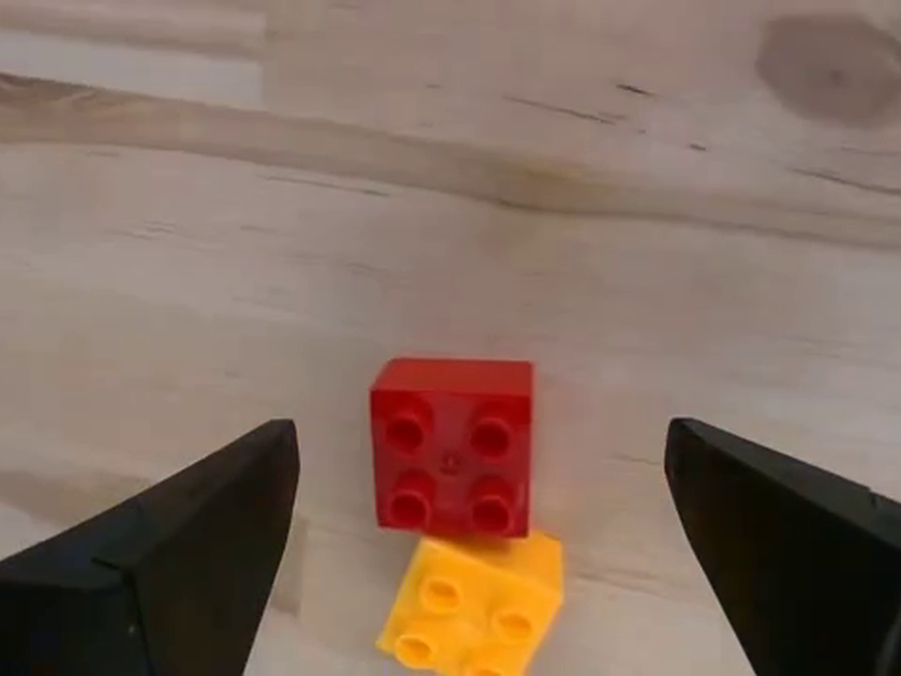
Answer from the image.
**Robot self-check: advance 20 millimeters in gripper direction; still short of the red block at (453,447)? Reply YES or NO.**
NO.

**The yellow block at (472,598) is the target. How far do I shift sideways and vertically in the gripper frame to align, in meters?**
0.002 meters to the left and 0.041 meters down.

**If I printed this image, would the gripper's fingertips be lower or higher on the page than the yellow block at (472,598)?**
Higher.

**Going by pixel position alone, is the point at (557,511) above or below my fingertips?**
Below.

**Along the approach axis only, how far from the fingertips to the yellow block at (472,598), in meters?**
0.006 meters.

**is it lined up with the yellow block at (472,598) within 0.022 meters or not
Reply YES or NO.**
NO.

